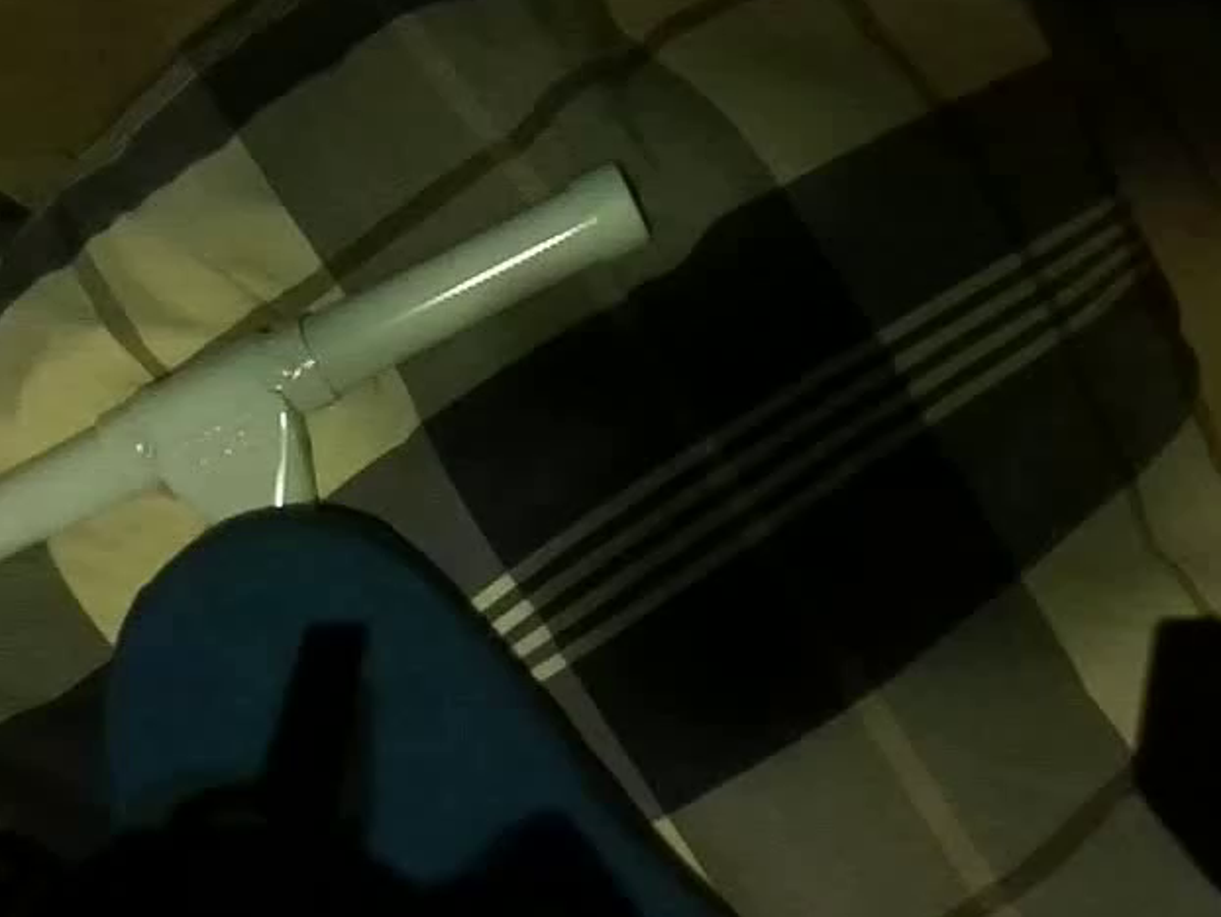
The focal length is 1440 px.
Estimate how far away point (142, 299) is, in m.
0.529
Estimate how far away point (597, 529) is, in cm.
47.1
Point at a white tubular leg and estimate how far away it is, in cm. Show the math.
Position in the image: (212, 413)
Endpoints: (175, 373), (241, 513)
Size in pixels = sqrt((241 - 175)^2 + (513 - 373)^2) = 155 px
Real size ≈ 5.5 cm
Depth = focal length * real size / size in pixels = 1440 * 5.5 / 155 = 51.1 cm
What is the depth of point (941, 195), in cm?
50.4
